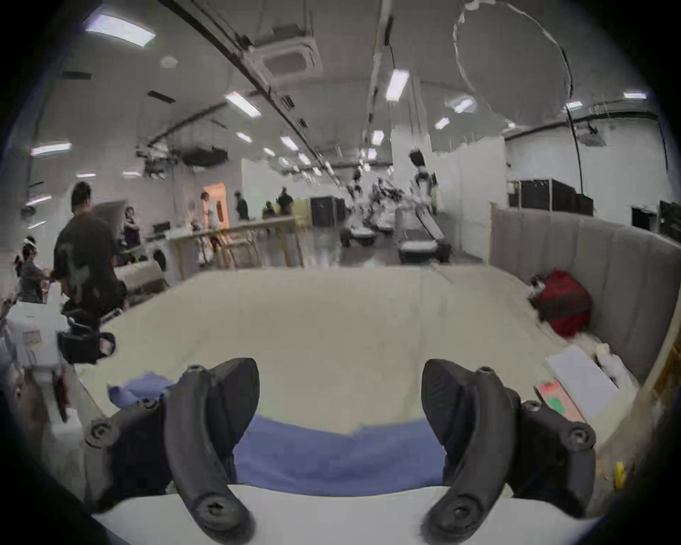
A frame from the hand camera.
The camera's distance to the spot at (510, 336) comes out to 1.3 ft.
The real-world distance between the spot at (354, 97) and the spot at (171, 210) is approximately 25.8 ft.
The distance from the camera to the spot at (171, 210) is 18.3 ft.
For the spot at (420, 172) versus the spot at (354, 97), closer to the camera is the spot at (420, 172).
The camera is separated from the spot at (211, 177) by 20.1 ft.
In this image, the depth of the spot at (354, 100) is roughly 18.0 ft.
